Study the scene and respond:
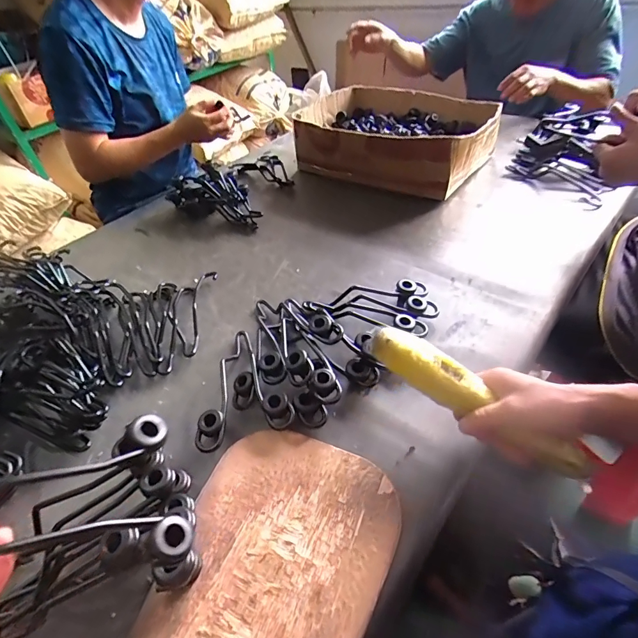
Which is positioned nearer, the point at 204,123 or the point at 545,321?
the point at 545,321

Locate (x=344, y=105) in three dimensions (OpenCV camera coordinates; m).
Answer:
(0.070, -0.595, 1.086)

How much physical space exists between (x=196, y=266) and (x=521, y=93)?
1038 millimetres

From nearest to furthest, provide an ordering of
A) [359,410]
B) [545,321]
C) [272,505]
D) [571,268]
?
[272,505], [359,410], [545,321], [571,268]

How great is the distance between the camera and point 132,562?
33.5 cm

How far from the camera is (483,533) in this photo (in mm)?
538

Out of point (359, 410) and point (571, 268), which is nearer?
point (359, 410)

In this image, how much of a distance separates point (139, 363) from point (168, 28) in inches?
38.16

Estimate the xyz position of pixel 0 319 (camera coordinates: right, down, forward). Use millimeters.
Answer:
(-517, 1, 631)

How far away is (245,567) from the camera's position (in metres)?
0.377

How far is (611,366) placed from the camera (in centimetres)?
77.2

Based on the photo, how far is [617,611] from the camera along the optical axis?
1.149ft

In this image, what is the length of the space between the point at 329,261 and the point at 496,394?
1.379ft

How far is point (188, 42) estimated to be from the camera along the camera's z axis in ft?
5.535

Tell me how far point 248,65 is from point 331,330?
2.149 meters

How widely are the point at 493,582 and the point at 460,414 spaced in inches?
10.13

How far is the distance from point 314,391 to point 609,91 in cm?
142.7

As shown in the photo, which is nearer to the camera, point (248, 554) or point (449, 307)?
point (248, 554)

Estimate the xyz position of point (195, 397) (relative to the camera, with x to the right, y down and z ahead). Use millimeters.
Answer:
(-173, 110, 544)

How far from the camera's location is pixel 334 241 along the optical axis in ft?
2.592

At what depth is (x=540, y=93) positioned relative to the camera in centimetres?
112.0

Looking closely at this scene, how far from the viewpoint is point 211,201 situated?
34.41 inches

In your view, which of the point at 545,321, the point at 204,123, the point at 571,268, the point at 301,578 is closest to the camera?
the point at 301,578
